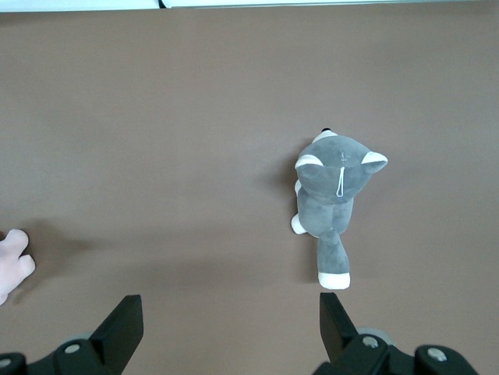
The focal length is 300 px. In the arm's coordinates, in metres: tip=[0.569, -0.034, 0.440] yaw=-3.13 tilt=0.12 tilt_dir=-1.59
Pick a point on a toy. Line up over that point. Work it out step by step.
Toy: at (335, 166)
Where the gripper would land: (243, 220)
Offset right in the image ≈ 0.142 m
Offset up in the image ≈ 0.094 m
Image right, in the arm's axes = (cos(yaw), sin(yaw)) = (cos(-3.13), sin(-3.13)) = (-1.000, -0.012)
Image up, in the arm's axes = (-sin(yaw), cos(yaw)) = (0.012, -1.000)
Move = offset right × image right + offset up × image up = 0.142 × (-1.000, -0.012) + 0.094 × (0.012, -1.000) = (-0.141, -0.096) m
Goal = tip + move = (0.569, -0.034) + (-0.141, -0.096) = (0.428, -0.130) m
Length of the move = √((-0.141)² + (-0.096)²) = 0.171 m
Lined up before the move (within 0.02 m)? 0.171 ≥ 0.02, so no
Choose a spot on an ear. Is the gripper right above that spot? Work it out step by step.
Ear: at (373, 162)
Where the gripper would land: (243, 220)
Offset right in the image ≈ 0.198 m
Offset up in the image ≈ 0.100 m
Image right, in the arm's axes = (cos(yaw), sin(yaw)) = (cos(-3.13), sin(-3.13)) = (-1.000, -0.012)
Image up, in the arm's axes = (-sin(yaw), cos(yaw)) = (0.012, -1.000)
Move = offset right × image right + offset up × image up = 0.198 × (-1.000, -0.012) + 0.100 × (0.012, -1.000) = (-0.197, -0.102) m
Goal = tip + move = (0.569, -0.034) + (-0.197, -0.102) = (0.372, -0.136) m
Length of the move = √((-0.197)² + (-0.102)²) = 0.222 m
Lined up (within 0.02 m)? 0.222 ≥ 0.02, so no
